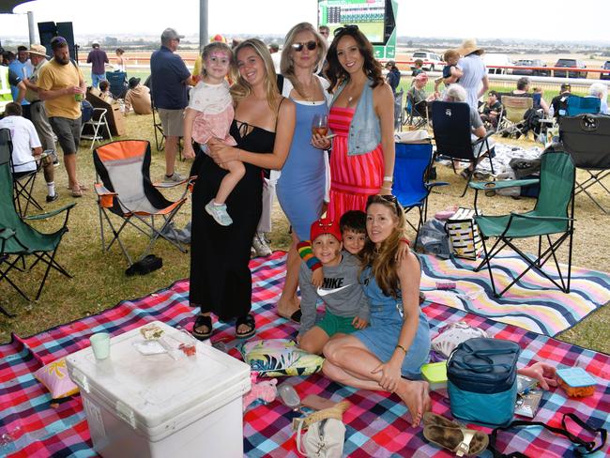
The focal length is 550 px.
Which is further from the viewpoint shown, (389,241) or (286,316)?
(286,316)

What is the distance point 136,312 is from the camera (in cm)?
359

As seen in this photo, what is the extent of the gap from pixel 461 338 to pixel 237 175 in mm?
1506

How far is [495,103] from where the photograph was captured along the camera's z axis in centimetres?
1103

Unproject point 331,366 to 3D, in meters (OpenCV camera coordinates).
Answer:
(0.14, 0.70, 2.80)

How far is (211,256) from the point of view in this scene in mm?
3051

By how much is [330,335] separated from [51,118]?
4319mm

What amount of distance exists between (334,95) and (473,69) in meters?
5.08

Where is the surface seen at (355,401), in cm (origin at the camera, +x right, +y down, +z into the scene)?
(25, 85, 271)

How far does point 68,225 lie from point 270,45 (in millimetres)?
4566

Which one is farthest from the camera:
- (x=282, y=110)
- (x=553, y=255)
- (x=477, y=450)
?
(x=553, y=255)

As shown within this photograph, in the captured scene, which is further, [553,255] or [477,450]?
[553,255]

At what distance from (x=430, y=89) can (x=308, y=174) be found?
17.4 meters

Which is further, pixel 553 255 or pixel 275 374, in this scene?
pixel 553 255

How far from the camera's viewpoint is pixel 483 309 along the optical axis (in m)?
3.75

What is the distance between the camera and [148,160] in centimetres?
482

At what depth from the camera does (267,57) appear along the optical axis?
109 inches

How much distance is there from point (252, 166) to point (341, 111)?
22.9 inches

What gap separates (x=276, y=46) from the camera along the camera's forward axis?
830 cm

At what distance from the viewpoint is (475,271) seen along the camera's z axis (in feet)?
14.2

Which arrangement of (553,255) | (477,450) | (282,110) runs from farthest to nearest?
(553,255), (282,110), (477,450)

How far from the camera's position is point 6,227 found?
366cm

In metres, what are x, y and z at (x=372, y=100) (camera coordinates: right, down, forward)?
(0.36, -0.70, 3.00)
